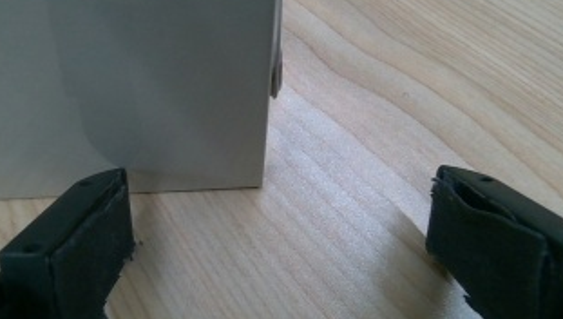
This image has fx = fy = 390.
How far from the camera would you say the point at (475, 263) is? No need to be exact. That's 8 centimeters.
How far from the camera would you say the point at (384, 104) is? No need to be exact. That's 13 centimeters.
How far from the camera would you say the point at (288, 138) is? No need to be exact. That's 12 centimeters.
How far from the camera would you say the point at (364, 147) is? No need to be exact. That's 12 centimeters.
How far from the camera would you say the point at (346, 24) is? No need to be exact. That's 15 centimeters.
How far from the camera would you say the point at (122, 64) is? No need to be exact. That's 8 centimeters.
